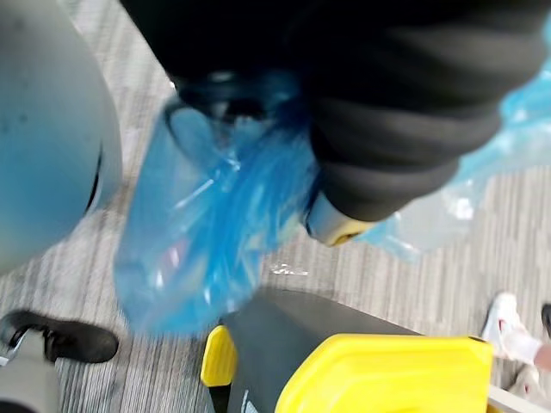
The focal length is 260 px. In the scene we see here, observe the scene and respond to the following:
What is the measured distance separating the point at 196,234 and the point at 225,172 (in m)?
0.03

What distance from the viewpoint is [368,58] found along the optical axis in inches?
1.82

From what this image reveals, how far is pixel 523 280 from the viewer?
4.097 feet

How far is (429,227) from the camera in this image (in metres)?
0.13

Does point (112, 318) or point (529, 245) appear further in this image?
point (529, 245)

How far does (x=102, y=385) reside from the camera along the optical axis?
1.686 ft

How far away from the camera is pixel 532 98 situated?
0.08m

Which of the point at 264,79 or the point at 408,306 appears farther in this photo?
the point at 408,306

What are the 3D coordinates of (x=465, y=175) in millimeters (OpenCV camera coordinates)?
(71, -16, 104)

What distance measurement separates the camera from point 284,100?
0.261 ft

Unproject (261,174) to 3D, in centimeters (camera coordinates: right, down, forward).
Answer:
(-0.8, -1.4, 9.2)

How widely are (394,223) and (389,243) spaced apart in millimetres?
10

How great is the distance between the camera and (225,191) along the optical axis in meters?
0.09

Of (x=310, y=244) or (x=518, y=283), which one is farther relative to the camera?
(x=518, y=283)

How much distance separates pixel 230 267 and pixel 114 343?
0.56 m

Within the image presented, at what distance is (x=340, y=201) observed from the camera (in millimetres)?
76

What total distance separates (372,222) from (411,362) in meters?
0.26

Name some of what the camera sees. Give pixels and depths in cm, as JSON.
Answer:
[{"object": "bag", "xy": [207, 233], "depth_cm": 9.8}]
